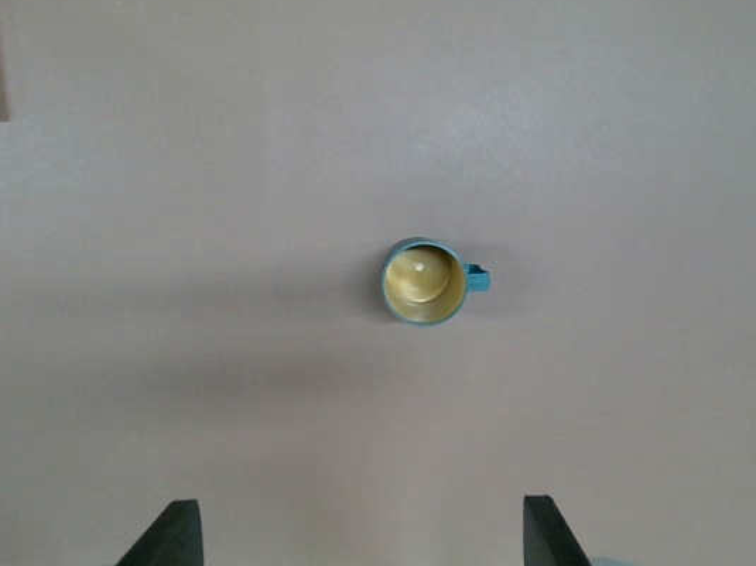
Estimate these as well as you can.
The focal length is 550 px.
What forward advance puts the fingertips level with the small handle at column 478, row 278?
41.5 cm from the fingertips.

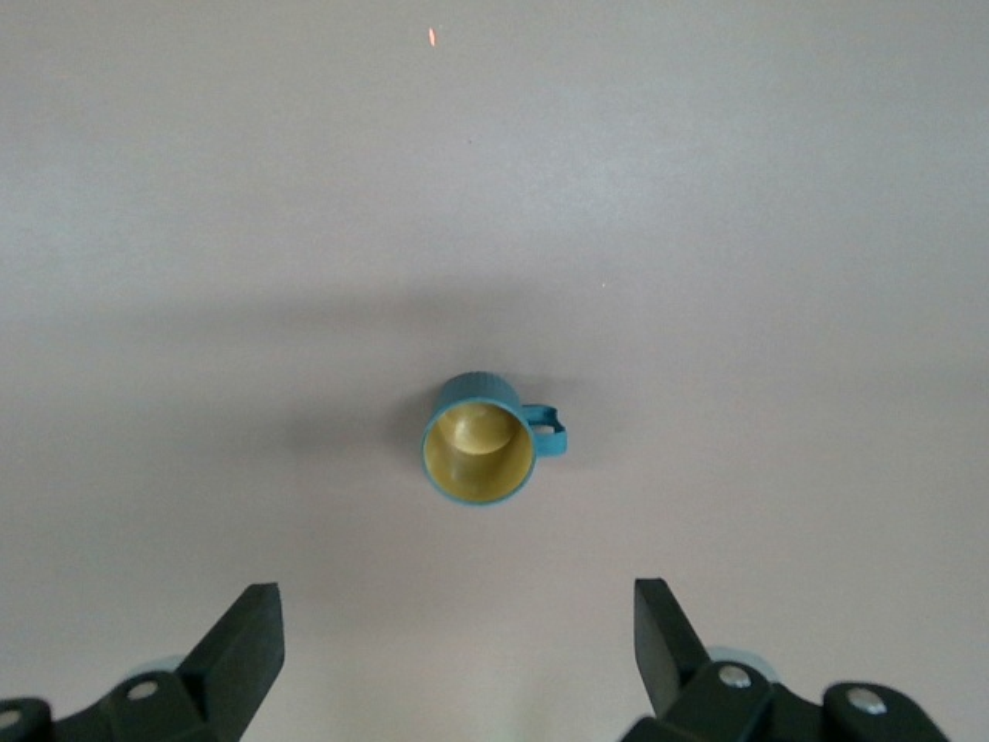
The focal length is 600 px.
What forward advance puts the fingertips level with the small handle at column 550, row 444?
30.4 cm from the fingertips.

